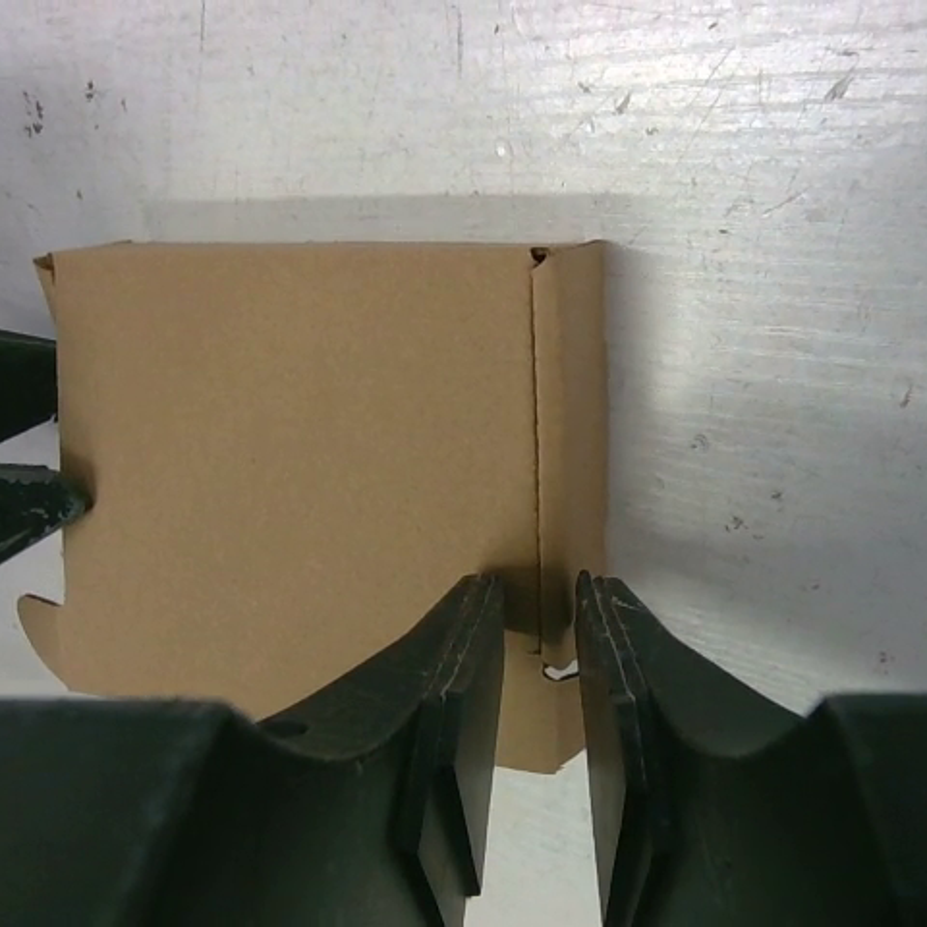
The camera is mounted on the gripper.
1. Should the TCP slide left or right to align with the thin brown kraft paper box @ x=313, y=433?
Left
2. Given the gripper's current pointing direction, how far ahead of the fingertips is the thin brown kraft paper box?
20mm
